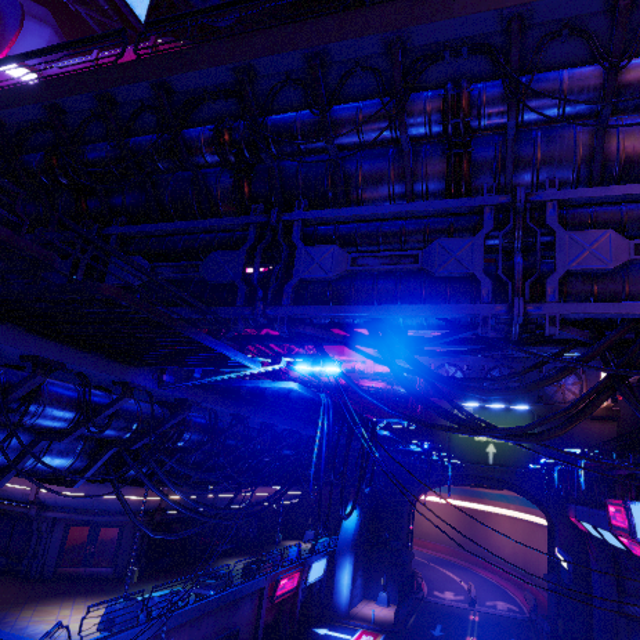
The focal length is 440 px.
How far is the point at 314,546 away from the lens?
33.7 meters

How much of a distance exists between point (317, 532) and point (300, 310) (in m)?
37.0

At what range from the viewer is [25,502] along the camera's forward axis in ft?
75.3

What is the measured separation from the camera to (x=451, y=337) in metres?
8.43

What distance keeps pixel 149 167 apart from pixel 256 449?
25.7 feet

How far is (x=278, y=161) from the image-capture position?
11.0 meters

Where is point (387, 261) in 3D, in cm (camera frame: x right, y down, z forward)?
(138, -111, 883)

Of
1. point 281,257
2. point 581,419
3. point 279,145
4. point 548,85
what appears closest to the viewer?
point 581,419

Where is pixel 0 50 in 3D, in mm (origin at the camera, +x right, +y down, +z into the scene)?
(-16270, -13654, 25549)

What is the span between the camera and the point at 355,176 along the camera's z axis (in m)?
9.95

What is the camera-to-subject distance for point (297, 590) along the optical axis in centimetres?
2858

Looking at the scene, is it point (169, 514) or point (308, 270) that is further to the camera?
point (169, 514)

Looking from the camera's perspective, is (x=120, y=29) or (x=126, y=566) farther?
(x=126, y=566)

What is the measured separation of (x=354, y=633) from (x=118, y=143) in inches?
1307

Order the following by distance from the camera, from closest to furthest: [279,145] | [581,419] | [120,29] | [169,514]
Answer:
[581,419] → [279,145] → [120,29] → [169,514]

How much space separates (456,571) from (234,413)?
5660cm

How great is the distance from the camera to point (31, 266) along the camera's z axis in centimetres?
374

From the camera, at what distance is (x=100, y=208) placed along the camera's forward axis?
12.6 m

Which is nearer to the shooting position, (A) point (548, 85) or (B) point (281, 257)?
(A) point (548, 85)

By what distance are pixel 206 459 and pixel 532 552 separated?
48.7 meters

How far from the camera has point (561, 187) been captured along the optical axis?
8555mm

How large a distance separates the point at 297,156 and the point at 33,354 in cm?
669

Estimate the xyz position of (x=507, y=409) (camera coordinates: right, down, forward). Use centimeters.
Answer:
(1727, 830, 3864)
